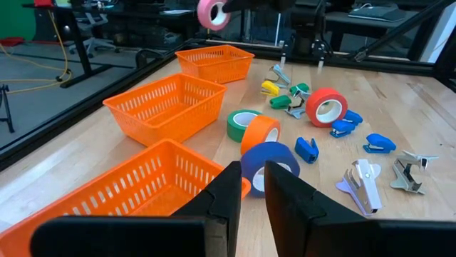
**Question:** Would the blue tape roll at (269, 150) need a longer hook than the pink tape roll at (216, 24) to pull it in to the camera?
**Answer:** No.

**Question:** If the photo were rotated 90 degrees clockwise, which would be further right: the pink tape roll at (216, 24) or the blue tape roll at (269, 150)?
**Answer:** The pink tape roll.

